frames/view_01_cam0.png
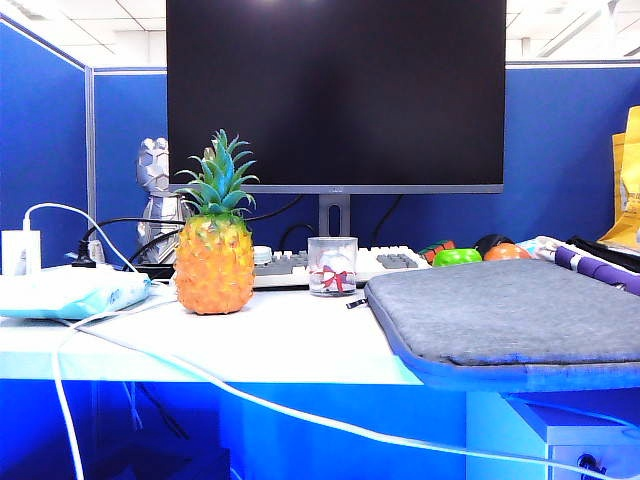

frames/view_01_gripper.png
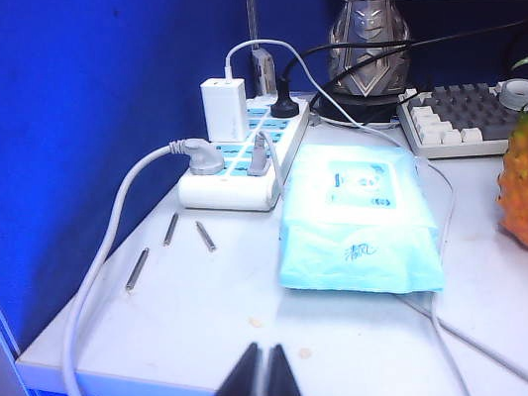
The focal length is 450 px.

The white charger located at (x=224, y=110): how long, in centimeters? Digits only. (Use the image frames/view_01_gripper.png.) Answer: 7.5
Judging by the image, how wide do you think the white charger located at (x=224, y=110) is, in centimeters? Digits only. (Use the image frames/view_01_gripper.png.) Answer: 4.9
